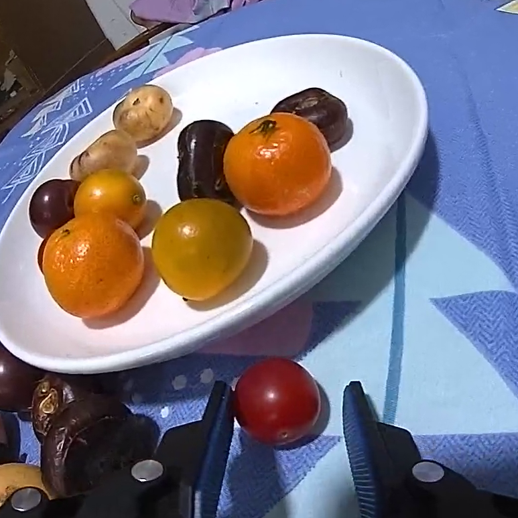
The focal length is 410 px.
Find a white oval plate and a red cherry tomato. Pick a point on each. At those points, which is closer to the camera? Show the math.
White oval plate: at (236, 84), depth ≈ 26.8 cm
Red cherry tomato: at (277, 396), depth ≈ 11.6 cm
Depths: 11.6 < 26.8
Answer: red cherry tomato
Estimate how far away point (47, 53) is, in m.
0.94
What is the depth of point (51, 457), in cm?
10.9
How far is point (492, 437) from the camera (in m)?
0.11
